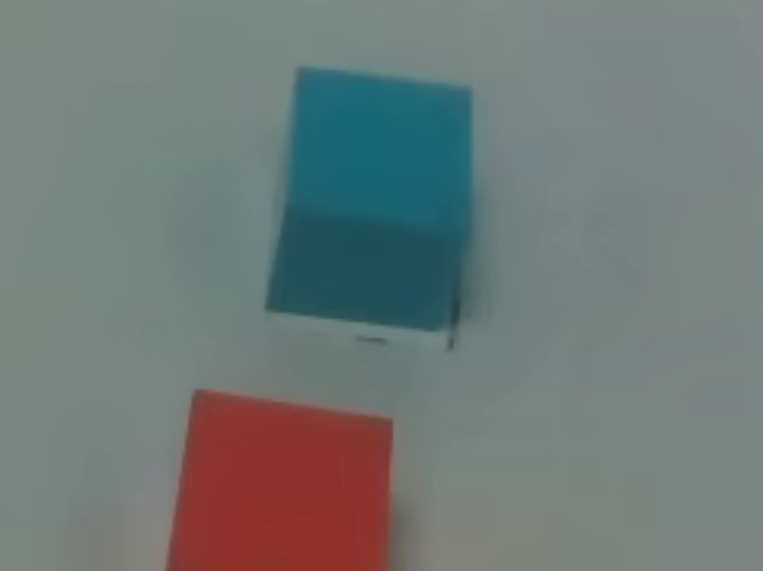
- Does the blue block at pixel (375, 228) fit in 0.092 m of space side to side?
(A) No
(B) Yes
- (B) Yes
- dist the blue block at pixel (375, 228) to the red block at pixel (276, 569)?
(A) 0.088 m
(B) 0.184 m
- (A) 0.088 m
